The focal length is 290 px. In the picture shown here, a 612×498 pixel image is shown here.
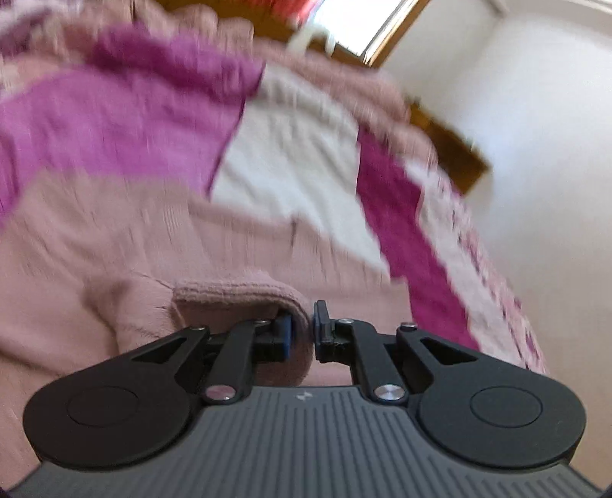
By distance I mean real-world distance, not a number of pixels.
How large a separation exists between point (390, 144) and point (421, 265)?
0.48 metres

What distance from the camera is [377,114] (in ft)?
2.51

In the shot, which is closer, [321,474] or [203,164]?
[321,474]

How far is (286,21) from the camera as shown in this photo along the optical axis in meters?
1.72

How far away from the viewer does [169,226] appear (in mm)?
262

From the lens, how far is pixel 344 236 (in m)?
0.43

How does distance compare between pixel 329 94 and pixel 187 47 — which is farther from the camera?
pixel 329 94

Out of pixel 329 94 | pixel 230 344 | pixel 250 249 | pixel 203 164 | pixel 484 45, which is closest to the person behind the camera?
pixel 230 344

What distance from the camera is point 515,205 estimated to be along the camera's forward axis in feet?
5.29

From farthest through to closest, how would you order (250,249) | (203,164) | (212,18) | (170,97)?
(212,18) → (170,97) → (203,164) → (250,249)

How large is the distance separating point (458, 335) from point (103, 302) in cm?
47.1

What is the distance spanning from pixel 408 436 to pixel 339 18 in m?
2.96

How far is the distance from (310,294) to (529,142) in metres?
2.23

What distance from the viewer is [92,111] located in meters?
0.32

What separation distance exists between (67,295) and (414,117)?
98.99 inches

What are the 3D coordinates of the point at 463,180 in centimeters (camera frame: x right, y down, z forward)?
(128.4, -49.6, 205.7)

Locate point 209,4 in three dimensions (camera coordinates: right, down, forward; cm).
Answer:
(-72.4, -175.0, 148.8)

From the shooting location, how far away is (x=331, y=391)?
61 mm

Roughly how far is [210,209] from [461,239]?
2.343ft

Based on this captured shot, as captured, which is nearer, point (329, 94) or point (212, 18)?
point (329, 94)

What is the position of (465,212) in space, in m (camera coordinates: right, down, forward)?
(0.552, -0.098, 0.887)

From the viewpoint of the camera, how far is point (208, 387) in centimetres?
6.1

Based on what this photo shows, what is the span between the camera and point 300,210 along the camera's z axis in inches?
16.57
